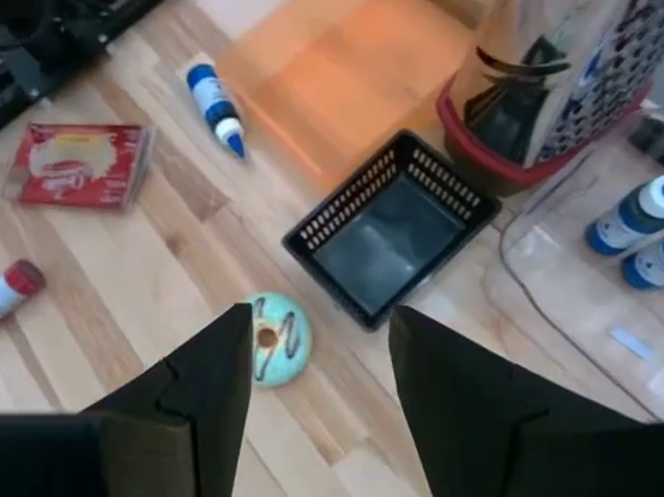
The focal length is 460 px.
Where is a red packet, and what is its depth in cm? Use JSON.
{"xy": [79, 164], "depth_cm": 52.5}
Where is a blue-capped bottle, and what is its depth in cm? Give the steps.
Pixel: (650, 209)
Edge pixels: (634, 188), (658, 230)
Size in pixels = sqrt((658 - 634)**2 + (230 - 188)**2) = 48 px
Real size ~ 3.4 cm
Distance = focal length * real size / size in pixels = 460 * 3.4 / 48 = 32.6 cm
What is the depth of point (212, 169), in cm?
50.5
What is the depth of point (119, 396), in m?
0.065
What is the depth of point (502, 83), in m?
0.314
